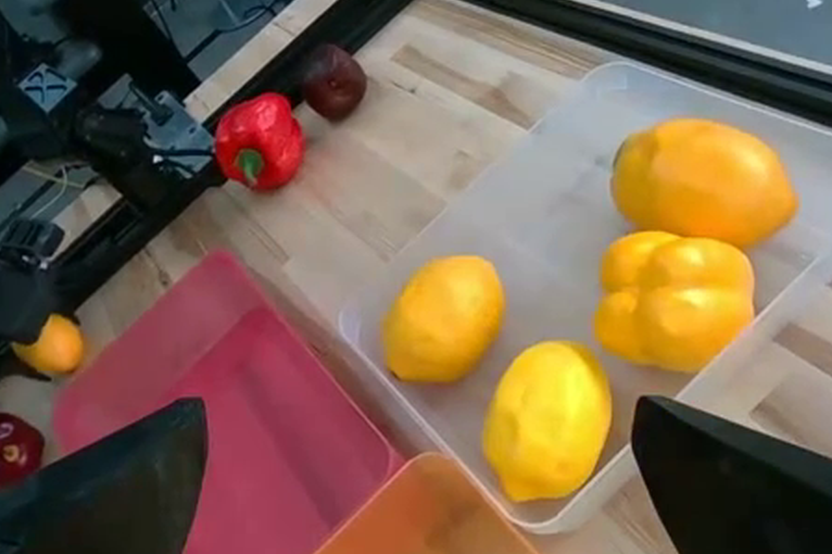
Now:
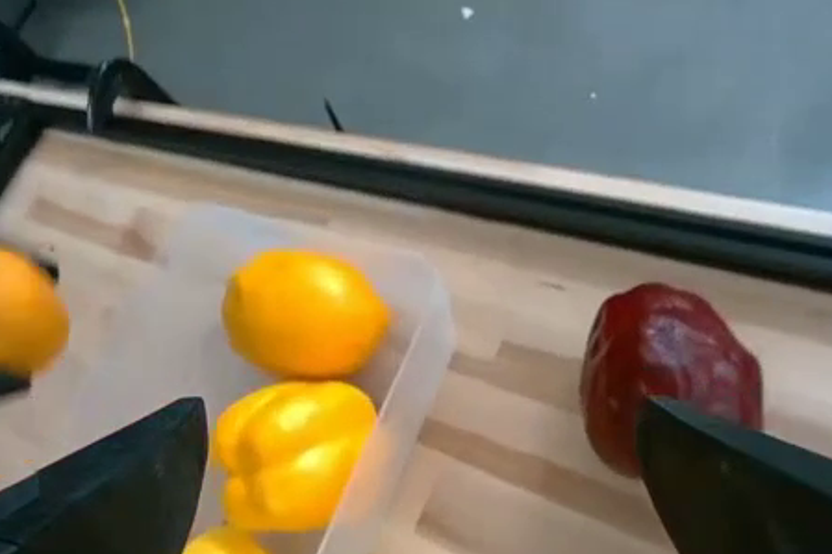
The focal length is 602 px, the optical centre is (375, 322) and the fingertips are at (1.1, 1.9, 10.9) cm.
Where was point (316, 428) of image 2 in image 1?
[719, 274]
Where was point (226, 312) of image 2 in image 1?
[620, 163]
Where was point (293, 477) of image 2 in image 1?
[690, 305]
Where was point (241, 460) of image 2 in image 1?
[641, 278]
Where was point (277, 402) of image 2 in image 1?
[681, 241]
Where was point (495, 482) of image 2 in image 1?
out of view
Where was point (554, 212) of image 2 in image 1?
out of view
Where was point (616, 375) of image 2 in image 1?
out of view
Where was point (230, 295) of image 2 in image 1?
[628, 149]
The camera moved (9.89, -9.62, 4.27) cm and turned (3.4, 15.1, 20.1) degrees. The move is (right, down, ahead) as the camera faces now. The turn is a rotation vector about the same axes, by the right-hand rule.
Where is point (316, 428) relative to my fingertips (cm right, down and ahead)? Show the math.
In image 1: (719, 274)
Lens distortion: small
Without the rotation = (719, 274) rotated by (-3.4, -15.1, -20.1) degrees = (507, 235)
Parallax in y = 235 - 428 = -193 px
Pixels from centre = 235 - 322 = -87 px
Depth = (focal length × move down - pixels from centre × move ahead) / parallax = (602 × (-9.62) - (-87) × 4.27) / (-193) = (-5791.24 - (-371.49)) / (-193) = -5419.75 / (-193) = 28.1 cm
Right of the camera = (x - centre x) × depth / focal length = (316 - 375) × 28.1 / 602 = -2.8 cm
Down from the camera = (y - centre y) × depth / focal length = (428 - 322) × 28.1 / 602 = 4.9 cm
Offset = (right, down, depth) - fingertips = (-2.8, 4.9, 28.1) - (1.1, 1.9, 10.9) = (-3.9, 3.0, 17.2) cm
If I closed now, would that point be between the fingertips? no
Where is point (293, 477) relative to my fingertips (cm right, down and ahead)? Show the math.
In image 1: (690, 305)
Lens distortion: small
Without the rotation = (690, 305) rotated by (-3.4, -15.1, -20.1) degrees = (495, 269)
Parallax in y = 269 - 477 = -208 px
Pixels from centre = 269 - 322 = -53 px
Depth = (focal length × move down - pixels from centre × move ahead) / parallax = (602 × (-9.62) - (-53) × 4.27) / (-208) = (-5791.24 - (-226.31)) / (-208) = -5564.93 / (-208) = 26.8 cm
Right of the camera = (x - centre x) × depth / focal length = (293 - 375) × 26.8 / 602 = -3.7 cm
Down from the camera = (y - centre y) × depth / focal length = (477 - 322) × 26.8 / 602 = 6.9 cm
Offset = (right, down, depth) - fingertips = (-3.7, 6.9, 26.8) - (1.1, 1.9, 10.9) = (-4.8, 5.0, 15.9) cm
If I closed now, would that point be between the fingertips? no
